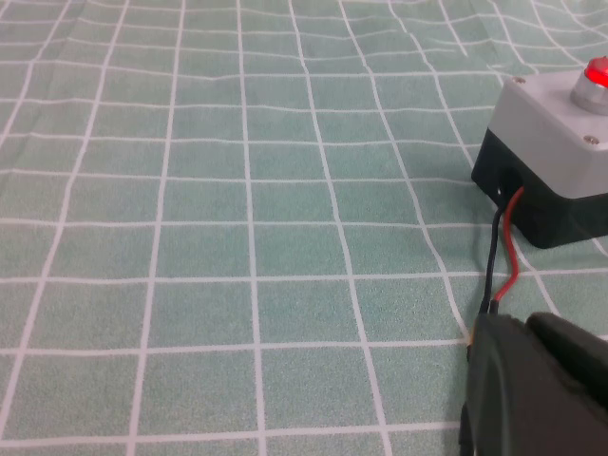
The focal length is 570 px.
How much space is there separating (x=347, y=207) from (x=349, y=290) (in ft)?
0.208

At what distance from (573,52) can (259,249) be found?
0.357m

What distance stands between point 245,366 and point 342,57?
301 millimetres

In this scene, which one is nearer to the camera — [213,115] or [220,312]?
[220,312]

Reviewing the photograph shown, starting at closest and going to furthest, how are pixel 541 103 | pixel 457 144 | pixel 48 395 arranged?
pixel 48 395 → pixel 541 103 → pixel 457 144

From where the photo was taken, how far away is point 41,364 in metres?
0.246

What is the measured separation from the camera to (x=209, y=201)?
0.329 m

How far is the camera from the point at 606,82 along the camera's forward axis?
28.8cm

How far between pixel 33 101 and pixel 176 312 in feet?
0.710

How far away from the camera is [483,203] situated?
1.121ft

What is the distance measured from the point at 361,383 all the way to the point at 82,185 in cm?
19.7

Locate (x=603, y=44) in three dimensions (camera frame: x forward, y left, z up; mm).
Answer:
(510, -269, 169)

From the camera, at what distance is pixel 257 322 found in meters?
0.269

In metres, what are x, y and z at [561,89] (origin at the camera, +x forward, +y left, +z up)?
(0.312, -0.142, 0.079)

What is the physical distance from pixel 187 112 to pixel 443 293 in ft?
0.708

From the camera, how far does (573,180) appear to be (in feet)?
0.948

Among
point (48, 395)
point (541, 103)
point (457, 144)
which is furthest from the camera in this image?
point (457, 144)

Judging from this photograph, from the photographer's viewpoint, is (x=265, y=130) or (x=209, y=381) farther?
(x=265, y=130)

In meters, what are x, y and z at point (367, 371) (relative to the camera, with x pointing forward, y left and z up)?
(0.252, -0.030, -0.060)

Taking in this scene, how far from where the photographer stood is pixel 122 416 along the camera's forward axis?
0.231m

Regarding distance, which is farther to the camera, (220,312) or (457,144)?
(457,144)

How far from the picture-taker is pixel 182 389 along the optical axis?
0.241 metres

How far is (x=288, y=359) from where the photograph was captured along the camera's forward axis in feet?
0.836
